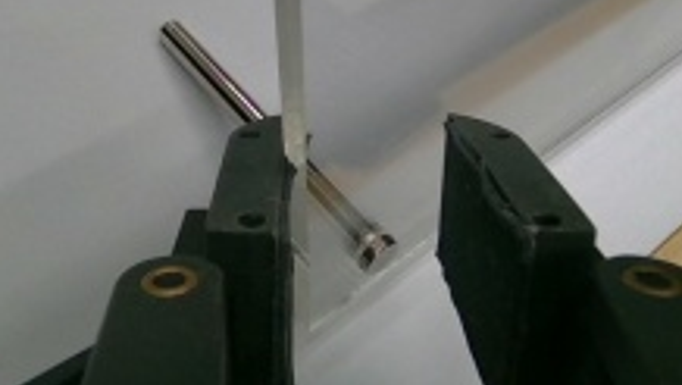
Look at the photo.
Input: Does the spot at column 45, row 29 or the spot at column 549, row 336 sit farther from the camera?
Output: The spot at column 45, row 29.
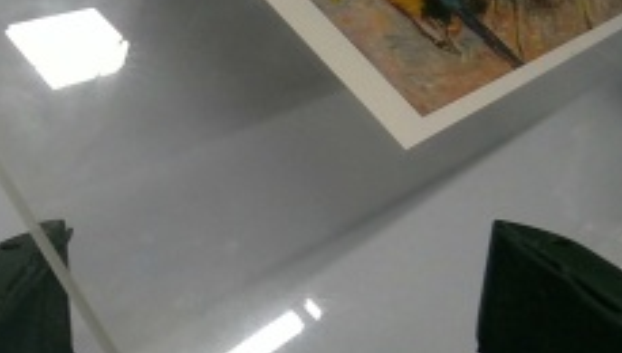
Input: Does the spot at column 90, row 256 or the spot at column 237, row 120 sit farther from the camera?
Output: The spot at column 237, row 120.
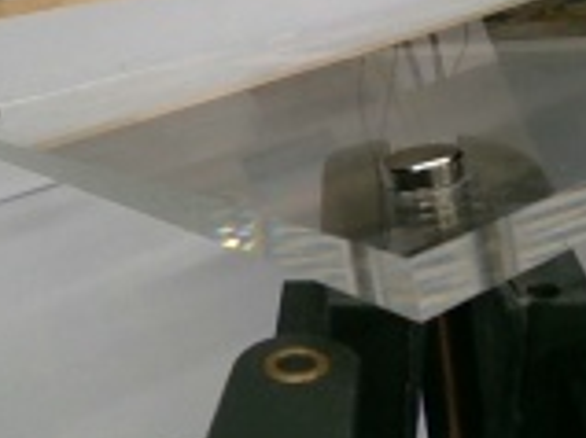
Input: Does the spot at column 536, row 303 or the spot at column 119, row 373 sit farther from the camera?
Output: The spot at column 119, row 373.
